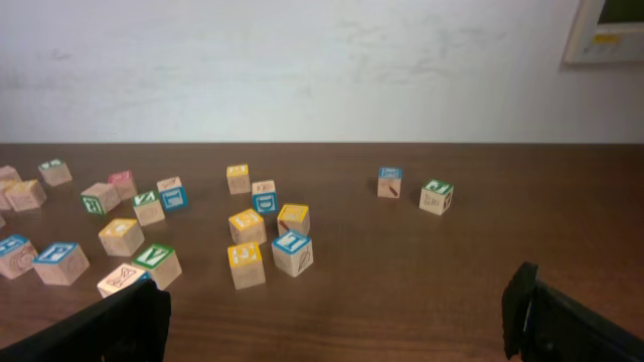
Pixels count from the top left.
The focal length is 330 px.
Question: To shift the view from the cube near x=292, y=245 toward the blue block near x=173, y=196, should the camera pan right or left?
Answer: Left

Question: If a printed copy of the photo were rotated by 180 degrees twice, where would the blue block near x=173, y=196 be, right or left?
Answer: Left

